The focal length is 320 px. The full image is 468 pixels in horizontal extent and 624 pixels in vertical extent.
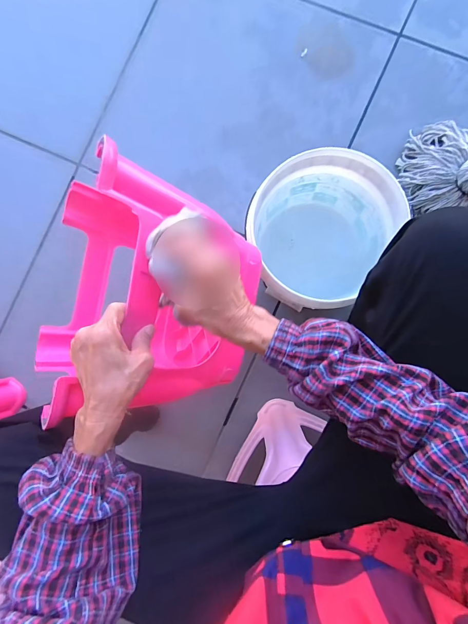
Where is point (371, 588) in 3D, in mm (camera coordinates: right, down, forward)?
(111, 224, 256)

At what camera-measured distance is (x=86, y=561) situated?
0.277 meters

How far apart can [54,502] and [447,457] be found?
0.320 metres

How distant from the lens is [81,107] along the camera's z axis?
2.771 feet

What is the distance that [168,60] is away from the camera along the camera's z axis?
74.1 centimetres

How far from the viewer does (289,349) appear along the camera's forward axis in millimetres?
310

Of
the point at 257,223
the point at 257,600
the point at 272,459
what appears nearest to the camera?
the point at 257,600

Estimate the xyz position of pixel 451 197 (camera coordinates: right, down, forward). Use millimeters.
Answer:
(451, -238, 655)

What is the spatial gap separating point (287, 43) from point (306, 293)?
580mm

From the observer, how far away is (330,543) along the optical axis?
301 millimetres

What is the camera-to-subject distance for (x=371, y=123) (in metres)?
0.730

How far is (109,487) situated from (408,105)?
0.918 meters

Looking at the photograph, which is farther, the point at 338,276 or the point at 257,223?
the point at 338,276

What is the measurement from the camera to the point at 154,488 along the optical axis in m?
0.387

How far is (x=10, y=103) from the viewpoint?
0.818 m

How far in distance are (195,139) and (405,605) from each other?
0.844 metres

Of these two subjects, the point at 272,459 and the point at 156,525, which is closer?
the point at 156,525

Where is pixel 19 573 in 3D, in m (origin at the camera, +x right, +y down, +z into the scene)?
(-0.179, 0.219, 0.263)

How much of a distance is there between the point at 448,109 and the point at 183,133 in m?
0.597

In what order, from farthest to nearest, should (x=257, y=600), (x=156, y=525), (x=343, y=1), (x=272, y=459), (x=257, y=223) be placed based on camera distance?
(x=343, y=1), (x=257, y=223), (x=272, y=459), (x=156, y=525), (x=257, y=600)

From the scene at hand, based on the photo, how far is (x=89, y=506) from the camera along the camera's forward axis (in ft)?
0.898

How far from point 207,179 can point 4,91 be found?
594mm

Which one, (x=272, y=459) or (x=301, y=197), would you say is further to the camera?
(x=301, y=197)
